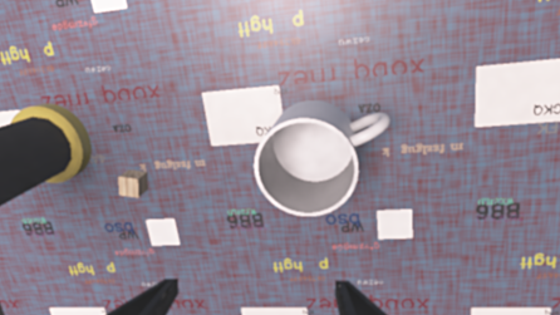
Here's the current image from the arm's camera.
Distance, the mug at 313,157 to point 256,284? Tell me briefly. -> As the crow flies, the mug at 313,157 to point 256,284 is 18.0 cm.
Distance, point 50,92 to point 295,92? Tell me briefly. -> As the crow flies, point 50,92 to point 295,92 is 27.4 cm.
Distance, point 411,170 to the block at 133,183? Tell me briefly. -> As the crow flies, point 411,170 to the block at 133,183 is 29.9 cm.
